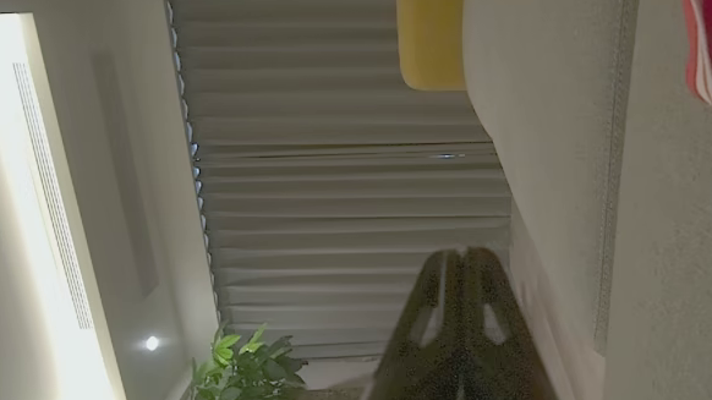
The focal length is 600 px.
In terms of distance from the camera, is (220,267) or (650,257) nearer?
(650,257)

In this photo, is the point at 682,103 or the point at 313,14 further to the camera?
the point at 313,14

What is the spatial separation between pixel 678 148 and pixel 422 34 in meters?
2.603

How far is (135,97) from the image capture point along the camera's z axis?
3777 mm

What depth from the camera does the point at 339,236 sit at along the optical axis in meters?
4.029

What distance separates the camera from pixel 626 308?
0.358m

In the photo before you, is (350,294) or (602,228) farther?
(350,294)

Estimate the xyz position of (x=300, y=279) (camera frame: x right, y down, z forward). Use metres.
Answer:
(-0.361, 0.537, 4.154)

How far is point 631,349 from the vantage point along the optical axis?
1.122 ft

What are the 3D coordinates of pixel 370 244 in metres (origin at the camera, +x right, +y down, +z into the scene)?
(0.099, 0.293, 4.023)

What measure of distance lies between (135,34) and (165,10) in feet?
0.741

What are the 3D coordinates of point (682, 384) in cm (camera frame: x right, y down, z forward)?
(15.4, 8.8, 26.3)

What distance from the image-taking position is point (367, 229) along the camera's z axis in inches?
157.10

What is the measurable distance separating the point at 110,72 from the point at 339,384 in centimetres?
225.5

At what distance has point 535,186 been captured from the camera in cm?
78.9

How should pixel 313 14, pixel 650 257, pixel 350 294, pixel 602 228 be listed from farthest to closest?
pixel 350 294, pixel 313 14, pixel 602 228, pixel 650 257

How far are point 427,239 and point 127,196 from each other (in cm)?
179.7

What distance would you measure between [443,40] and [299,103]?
1261 mm

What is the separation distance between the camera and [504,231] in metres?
3.882

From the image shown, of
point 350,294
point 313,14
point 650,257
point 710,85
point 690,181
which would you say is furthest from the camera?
point 350,294

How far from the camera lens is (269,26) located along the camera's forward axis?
11.994 ft

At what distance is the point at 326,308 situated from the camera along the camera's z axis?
13.806 ft

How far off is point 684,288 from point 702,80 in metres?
0.111
